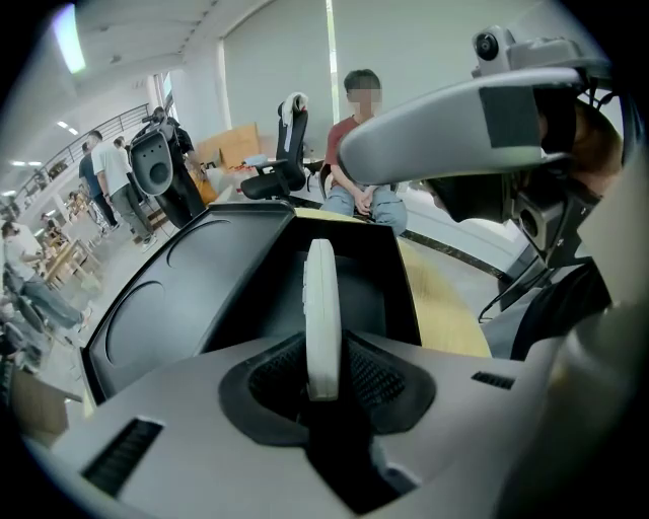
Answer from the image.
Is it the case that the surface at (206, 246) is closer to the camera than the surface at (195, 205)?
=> Yes.
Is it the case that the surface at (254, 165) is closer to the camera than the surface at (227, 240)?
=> No.
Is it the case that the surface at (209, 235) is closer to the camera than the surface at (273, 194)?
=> Yes.
